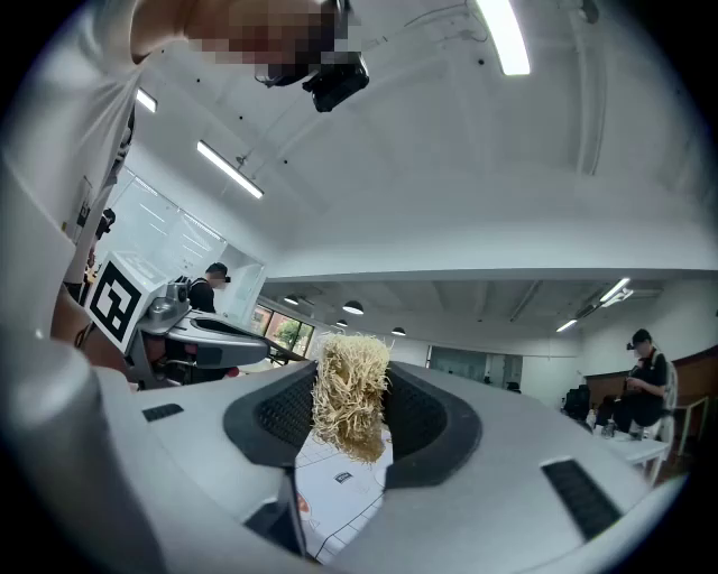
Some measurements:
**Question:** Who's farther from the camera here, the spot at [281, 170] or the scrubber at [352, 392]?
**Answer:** the spot at [281, 170]

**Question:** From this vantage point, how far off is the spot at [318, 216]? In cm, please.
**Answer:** ~333.9 cm

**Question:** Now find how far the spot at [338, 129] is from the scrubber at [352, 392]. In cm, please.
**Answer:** ~270.4 cm

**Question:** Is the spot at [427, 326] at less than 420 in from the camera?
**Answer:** yep

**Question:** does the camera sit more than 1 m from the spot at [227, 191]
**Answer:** yep

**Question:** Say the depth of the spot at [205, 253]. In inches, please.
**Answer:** ~104.9 in

